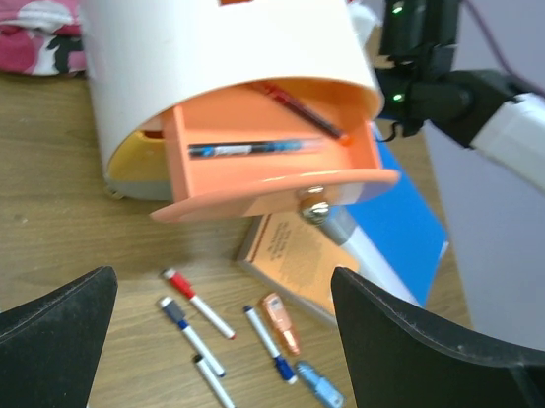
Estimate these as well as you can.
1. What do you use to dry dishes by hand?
A dish towel.
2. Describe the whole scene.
A white organizer with an open orange drawer sits on a wooden surface, with pens inside the drawer. Several markers and small tubes lie in front of it, next to a box and a flat blue item. Patterned fabric is at the top left, and part of another robot arm reaches in from the right.
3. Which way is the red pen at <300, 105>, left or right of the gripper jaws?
right
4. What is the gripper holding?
Nothing; it's open and empty.
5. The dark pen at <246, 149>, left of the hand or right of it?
right
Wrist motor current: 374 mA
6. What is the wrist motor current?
374 mA
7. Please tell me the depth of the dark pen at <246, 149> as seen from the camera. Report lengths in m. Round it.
0.29 m
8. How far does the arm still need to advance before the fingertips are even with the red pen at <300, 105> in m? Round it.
0.21 m
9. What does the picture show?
A robot gripper's view of an open drawer with pens in it and markers scattered on a wooden surface.
